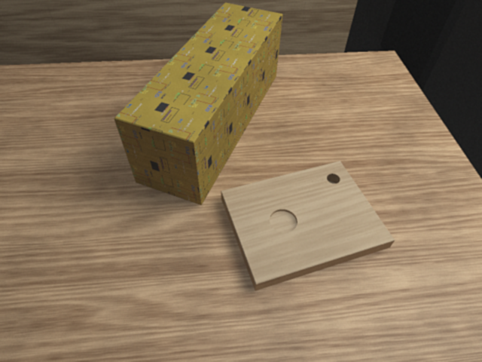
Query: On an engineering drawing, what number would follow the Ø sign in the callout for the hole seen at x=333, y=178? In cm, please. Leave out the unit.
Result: 1.4
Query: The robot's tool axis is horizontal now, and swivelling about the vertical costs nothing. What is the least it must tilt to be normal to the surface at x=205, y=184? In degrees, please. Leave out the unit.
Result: 0
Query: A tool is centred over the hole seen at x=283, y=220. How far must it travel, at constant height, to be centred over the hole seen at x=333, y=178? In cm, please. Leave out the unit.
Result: 7.6
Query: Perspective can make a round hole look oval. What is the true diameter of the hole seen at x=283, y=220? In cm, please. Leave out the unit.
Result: 2.6
